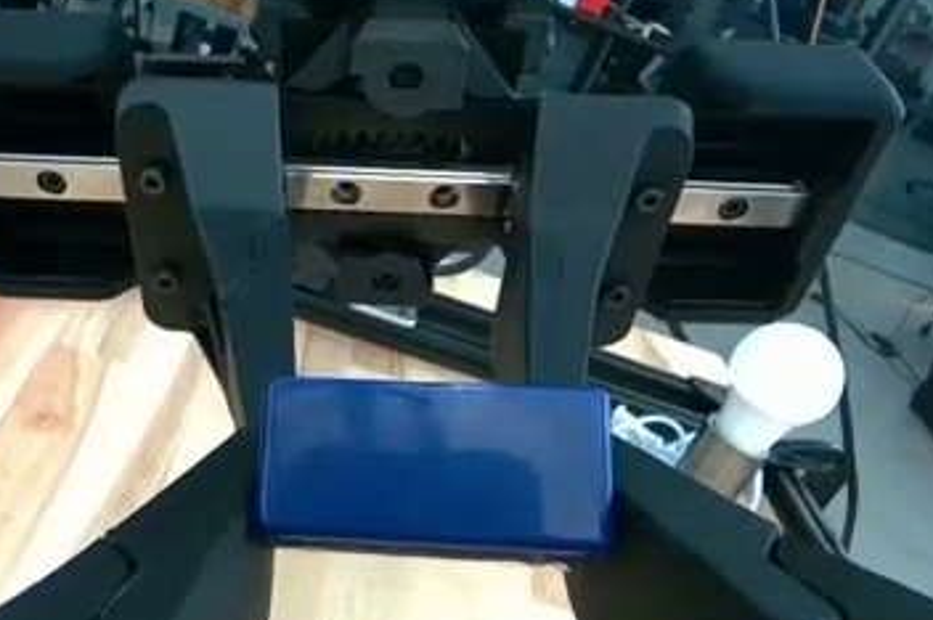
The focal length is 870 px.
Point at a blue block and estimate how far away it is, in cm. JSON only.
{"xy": [412, 467], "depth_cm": 9.6}
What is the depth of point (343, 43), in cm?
17.3
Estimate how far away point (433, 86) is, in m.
0.167
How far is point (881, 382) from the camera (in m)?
3.371
